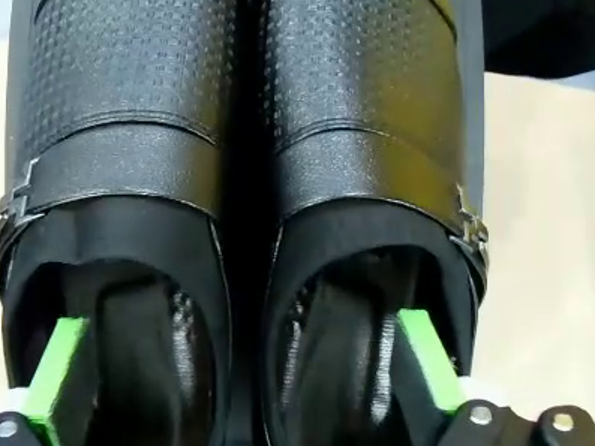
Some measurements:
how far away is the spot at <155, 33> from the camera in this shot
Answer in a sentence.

Seen from the camera, the spot at <155, 33> lies at a depth of 15.4 centimeters.

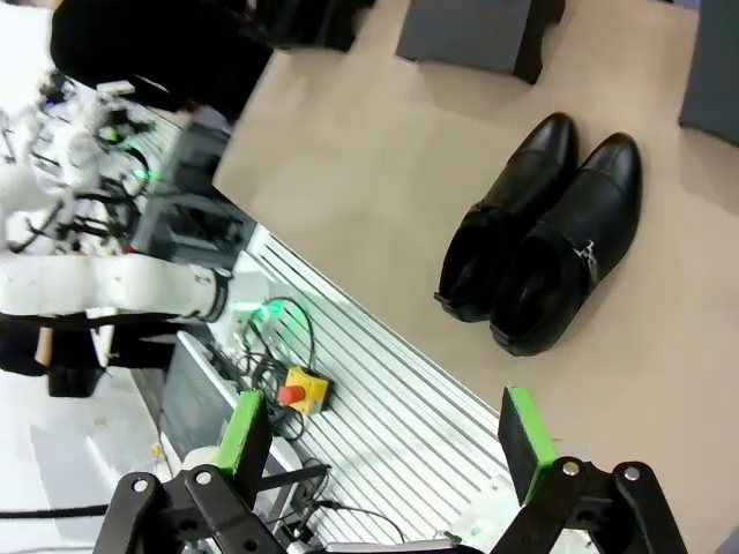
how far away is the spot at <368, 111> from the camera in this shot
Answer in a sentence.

Seen from the camera, the spot at <368, 111> lies at a depth of 67.3 centimeters.

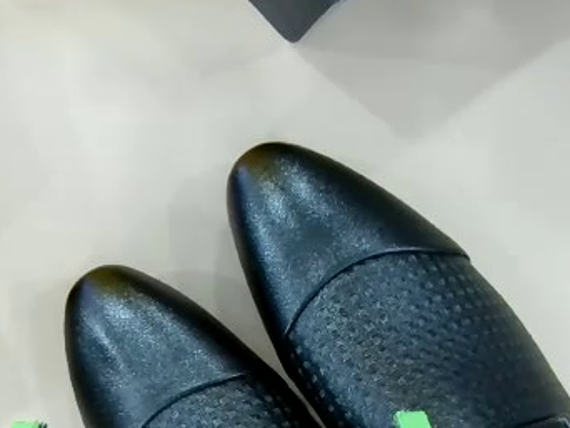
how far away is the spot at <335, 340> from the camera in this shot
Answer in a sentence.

Seen from the camera, the spot at <335, 340> lies at a depth of 19.8 centimeters.

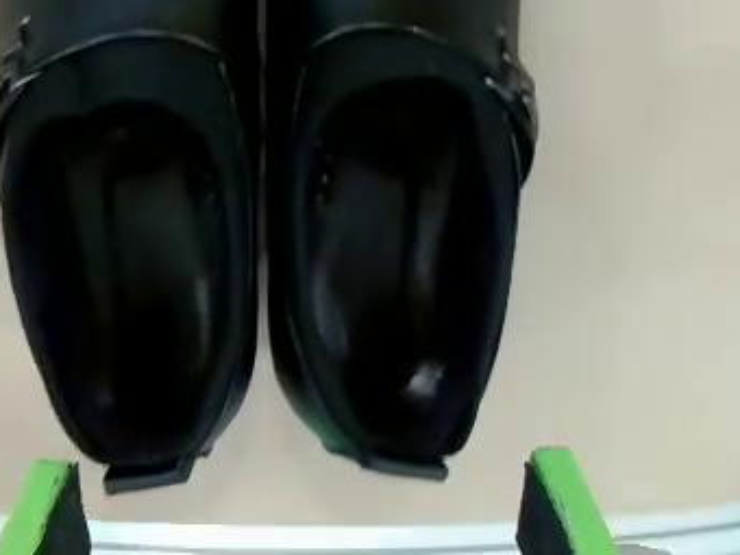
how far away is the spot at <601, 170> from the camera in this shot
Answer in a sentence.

Seen from the camera, the spot at <601, 170> lies at a depth of 30.2 centimeters.

